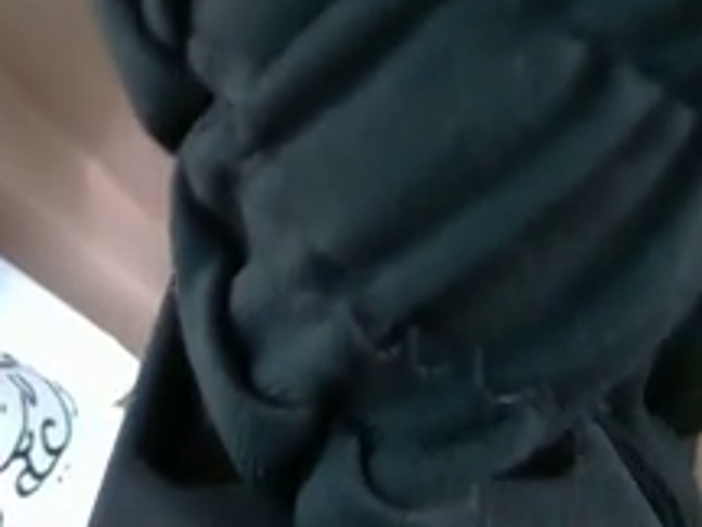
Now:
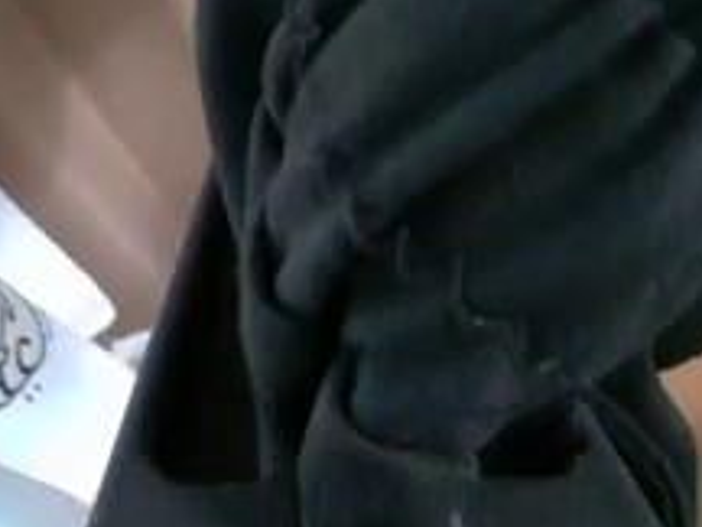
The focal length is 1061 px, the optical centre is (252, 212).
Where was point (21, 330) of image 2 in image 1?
[44, 412]
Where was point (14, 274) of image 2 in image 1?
[34, 355]
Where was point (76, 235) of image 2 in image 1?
[93, 296]
